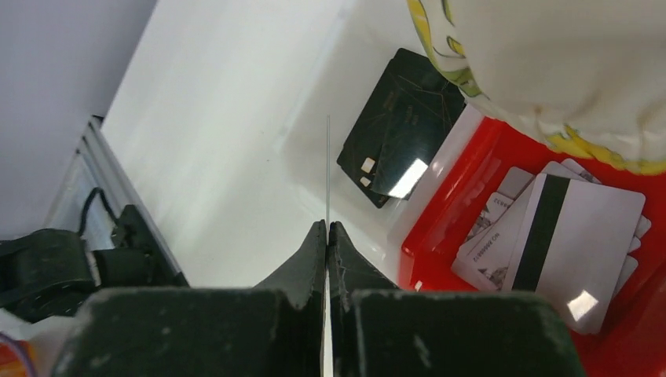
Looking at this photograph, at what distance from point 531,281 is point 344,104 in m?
0.203

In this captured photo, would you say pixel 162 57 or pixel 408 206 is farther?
pixel 162 57

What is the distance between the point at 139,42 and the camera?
516 mm

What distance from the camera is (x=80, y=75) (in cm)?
53.7

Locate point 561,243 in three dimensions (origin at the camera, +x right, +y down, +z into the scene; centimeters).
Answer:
(14.3, 3.3, 20.8)

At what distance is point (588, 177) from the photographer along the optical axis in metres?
0.206

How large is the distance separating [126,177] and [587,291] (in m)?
0.560

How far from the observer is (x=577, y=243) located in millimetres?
204

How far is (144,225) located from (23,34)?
12.22 inches

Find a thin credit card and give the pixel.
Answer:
[327,168]

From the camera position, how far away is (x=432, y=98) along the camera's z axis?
25.8cm

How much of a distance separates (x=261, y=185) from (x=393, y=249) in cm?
19.9

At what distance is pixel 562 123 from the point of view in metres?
0.088

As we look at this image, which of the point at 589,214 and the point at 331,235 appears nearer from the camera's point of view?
the point at 331,235

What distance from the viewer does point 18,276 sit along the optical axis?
32.1cm

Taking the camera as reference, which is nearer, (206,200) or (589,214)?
(589,214)

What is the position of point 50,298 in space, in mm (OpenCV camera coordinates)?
(-275, 107, 330)

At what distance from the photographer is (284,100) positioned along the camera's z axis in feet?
1.148
